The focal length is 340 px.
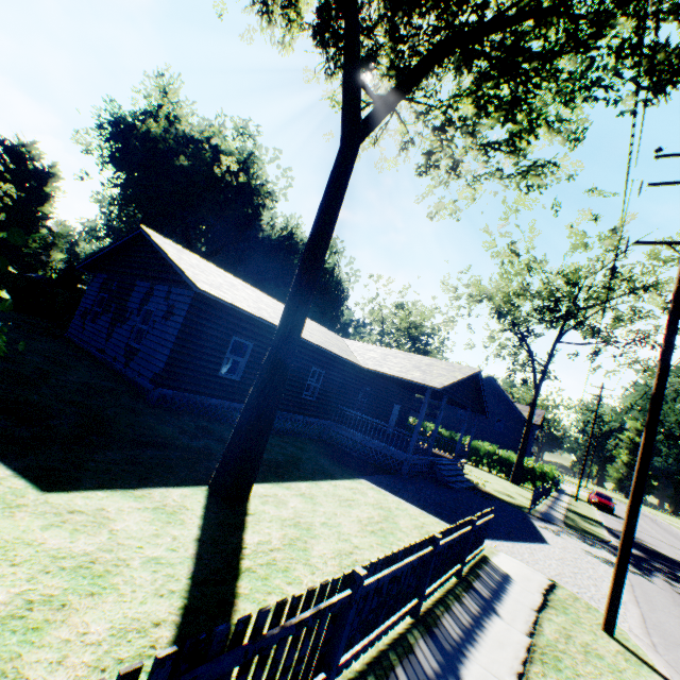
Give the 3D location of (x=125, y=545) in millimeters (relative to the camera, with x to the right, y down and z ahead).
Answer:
(-2976, 2858, 4727)

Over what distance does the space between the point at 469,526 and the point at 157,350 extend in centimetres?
1074

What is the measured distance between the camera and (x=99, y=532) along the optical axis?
189 inches

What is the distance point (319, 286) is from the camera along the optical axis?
5338cm

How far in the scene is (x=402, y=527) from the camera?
9258mm

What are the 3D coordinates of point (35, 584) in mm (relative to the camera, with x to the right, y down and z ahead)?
(-3247, 2613, 3627)

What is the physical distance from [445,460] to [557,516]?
7073mm

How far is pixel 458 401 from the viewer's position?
2000cm

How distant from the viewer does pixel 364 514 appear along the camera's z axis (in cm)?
925

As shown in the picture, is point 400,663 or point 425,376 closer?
point 400,663

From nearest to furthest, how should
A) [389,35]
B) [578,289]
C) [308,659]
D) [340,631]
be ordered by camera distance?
[308,659] → [340,631] → [389,35] → [578,289]

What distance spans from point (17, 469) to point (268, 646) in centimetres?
576

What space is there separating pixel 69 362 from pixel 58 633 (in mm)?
10878

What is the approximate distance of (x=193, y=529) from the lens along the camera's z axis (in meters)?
5.70

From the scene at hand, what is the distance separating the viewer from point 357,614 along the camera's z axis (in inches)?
150

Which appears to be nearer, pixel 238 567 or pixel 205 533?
pixel 238 567

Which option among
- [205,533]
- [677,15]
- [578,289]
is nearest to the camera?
[205,533]

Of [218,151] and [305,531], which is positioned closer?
[305,531]

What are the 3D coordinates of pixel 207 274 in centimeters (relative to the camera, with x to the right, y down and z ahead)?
(-526, -260, 1353)

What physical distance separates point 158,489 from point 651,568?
20.2 meters

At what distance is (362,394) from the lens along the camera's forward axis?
29812 mm

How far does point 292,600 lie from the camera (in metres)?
2.80

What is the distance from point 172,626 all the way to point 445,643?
3.72m
